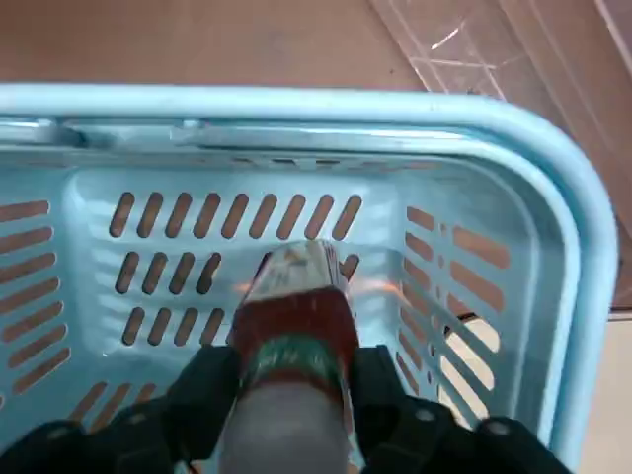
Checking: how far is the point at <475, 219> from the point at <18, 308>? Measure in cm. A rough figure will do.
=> Going straight from the point at <475, 219> to the point at <18, 308> covers 29 centimeters.
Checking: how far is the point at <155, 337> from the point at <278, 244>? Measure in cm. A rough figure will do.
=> Going straight from the point at <155, 337> to the point at <278, 244> covers 13 centimeters.
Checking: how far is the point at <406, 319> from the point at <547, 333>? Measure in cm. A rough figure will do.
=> Going straight from the point at <406, 319> to the point at <547, 333> covers 15 centimeters.
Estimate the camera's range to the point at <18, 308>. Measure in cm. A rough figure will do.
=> In this image, the depth of the point at <18, 308> is roughly 25 centimeters.
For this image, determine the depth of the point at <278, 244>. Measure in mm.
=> Along the camera's viewing axis, the point at <278, 244> is 302 millimeters out.
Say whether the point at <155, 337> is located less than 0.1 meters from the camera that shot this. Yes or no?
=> no
